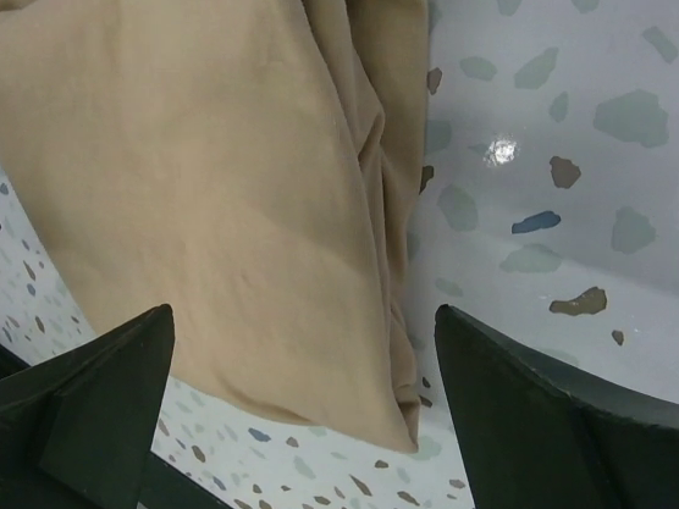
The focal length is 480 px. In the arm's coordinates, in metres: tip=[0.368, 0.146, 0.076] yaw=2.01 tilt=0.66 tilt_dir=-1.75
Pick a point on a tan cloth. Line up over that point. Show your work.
Tan cloth: pixel (182, 111)
Where the gripper would land: (339, 280)
Offset right in the picture ~ -0.072 m
Offset up in the picture ~ 0.047 m
Picture right, in the arm's axes = (cos(yaw), sin(yaw)) = (cos(2.01), sin(2.01)) = (-0.425, 0.905)
Picture up, in the arm's axes = (-sin(yaw), cos(yaw)) = (-0.905, -0.425)
Move = offset right * picture right + offset up * picture up = -0.072 * (-0.425, 0.905) + 0.047 * (-0.905, -0.425) = (-0.012, -0.085) m
Target = tip + move = (0.368, 0.146) + (-0.012, -0.085) = (0.356, 0.061) m
Distance to move = sqrt((-0.012)**2 + (-0.085)**2) = 0.086 m
Lined up to begin with (within 0.02 m)? 0.086 >= 0.02, so no
